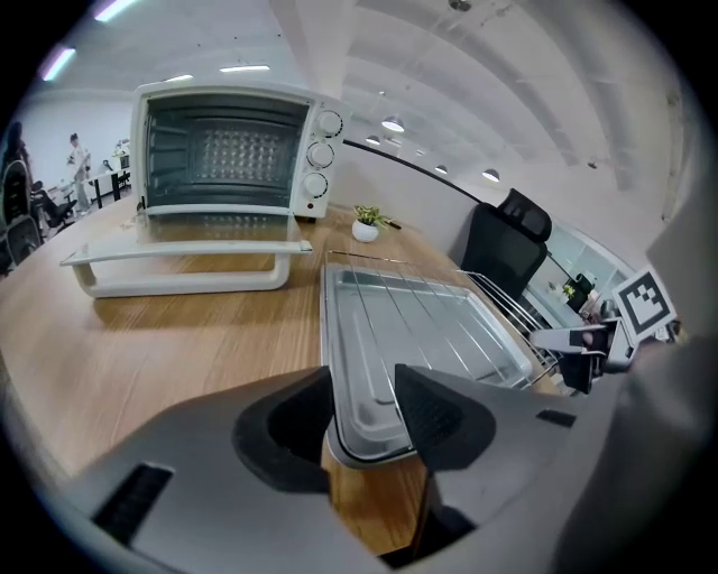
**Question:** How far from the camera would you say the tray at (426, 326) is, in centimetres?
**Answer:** 17.8 cm

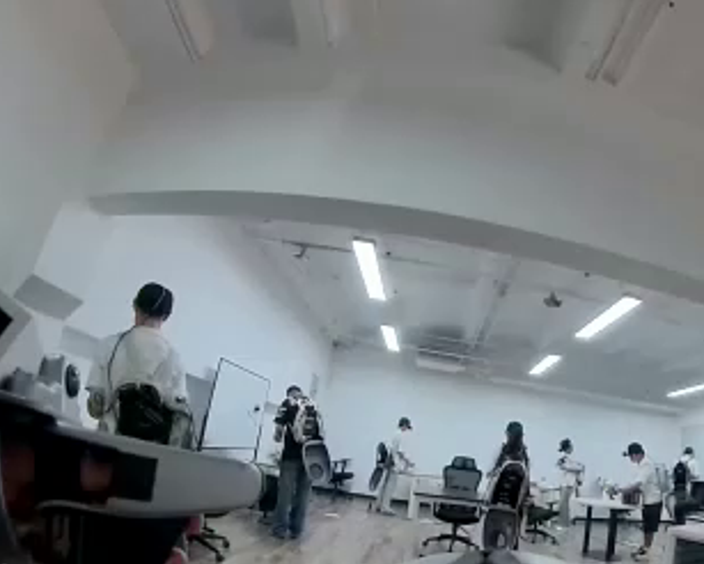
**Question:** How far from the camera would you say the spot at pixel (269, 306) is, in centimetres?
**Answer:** 469.0 cm

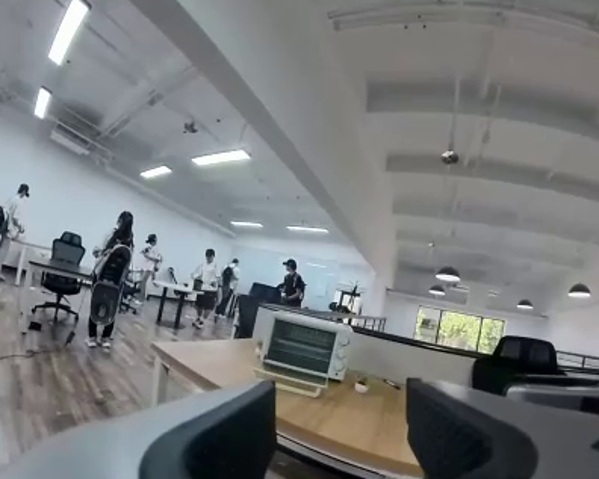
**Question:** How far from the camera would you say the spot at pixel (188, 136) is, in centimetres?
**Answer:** 408.3 cm

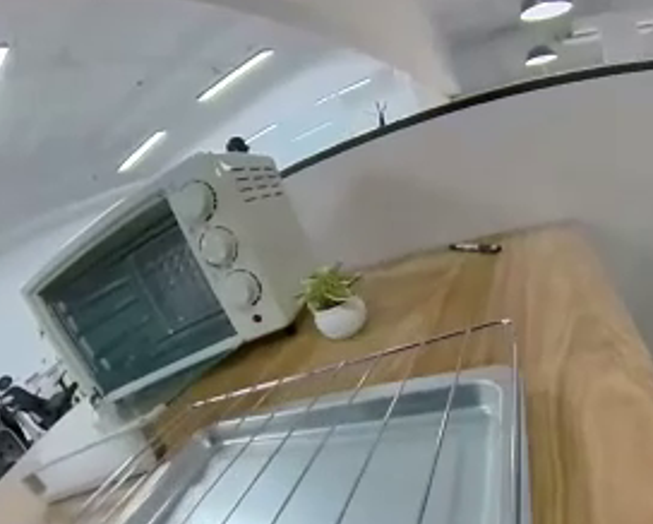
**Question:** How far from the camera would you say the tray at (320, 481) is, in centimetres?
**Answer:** 19.5 cm

